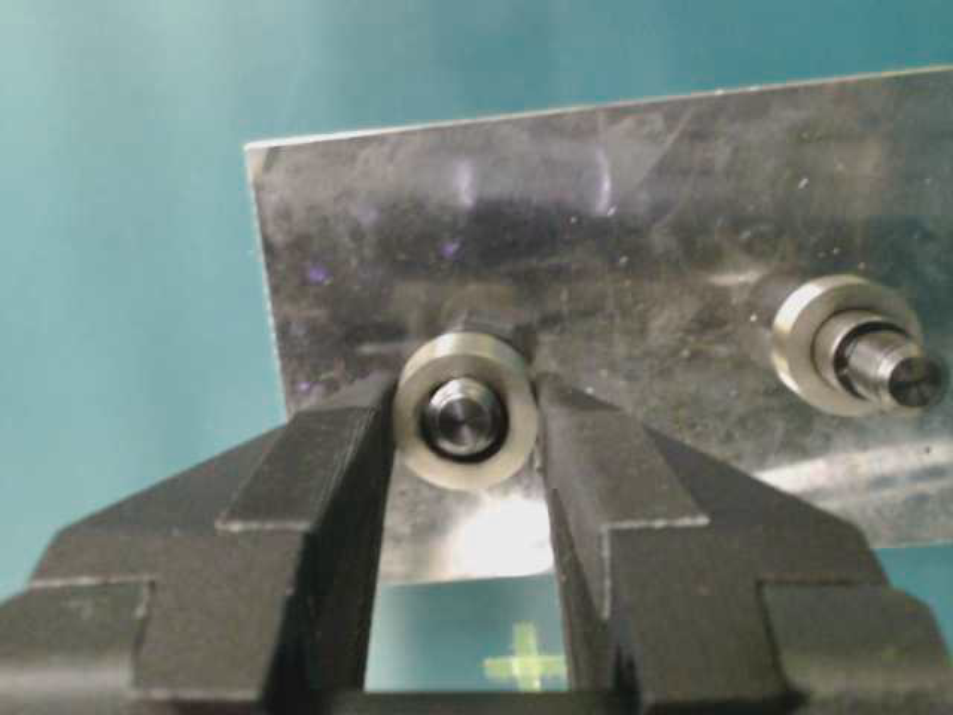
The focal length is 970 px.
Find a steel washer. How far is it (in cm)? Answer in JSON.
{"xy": [463, 453], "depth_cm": 16.0}
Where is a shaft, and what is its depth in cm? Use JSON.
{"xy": [460, 417], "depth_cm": 15.3}
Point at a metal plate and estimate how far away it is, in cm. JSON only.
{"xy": [596, 222], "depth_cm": 20.0}
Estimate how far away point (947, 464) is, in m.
0.21
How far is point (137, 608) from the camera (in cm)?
8.0
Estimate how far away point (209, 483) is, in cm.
10.3
